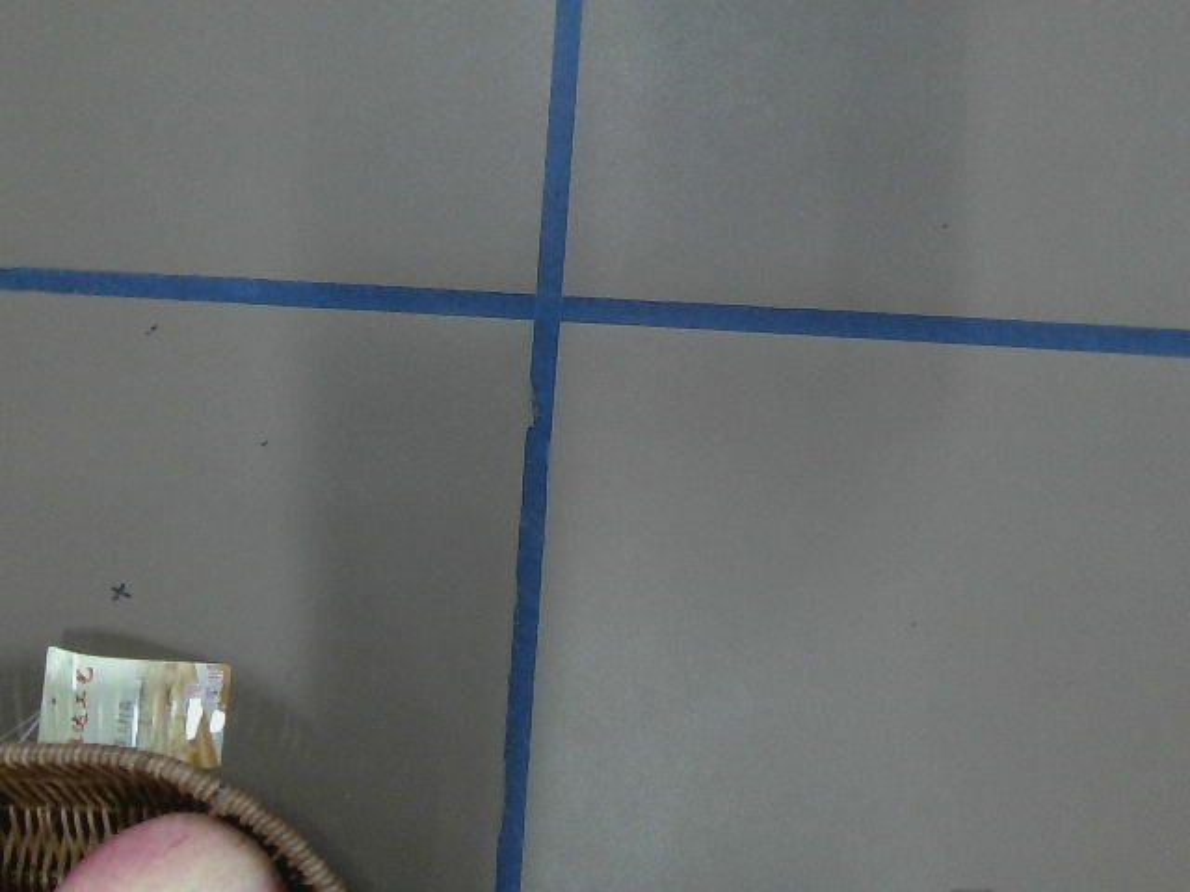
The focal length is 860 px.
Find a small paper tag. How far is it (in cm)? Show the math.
Location: (136, 701)
Edge pixels: (42, 695), (225, 718)
Size in pixels = sqrt((225 - 42)^2 + (718 - 695)^2) = 184 px
Actual size ≈ 7.2 cm
Depth = focal length * actual size / size in pixels = 860 * 7.2 / 184 = 33.7 cm
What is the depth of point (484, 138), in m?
0.334
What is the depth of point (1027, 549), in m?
0.320
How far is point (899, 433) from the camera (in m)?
0.323
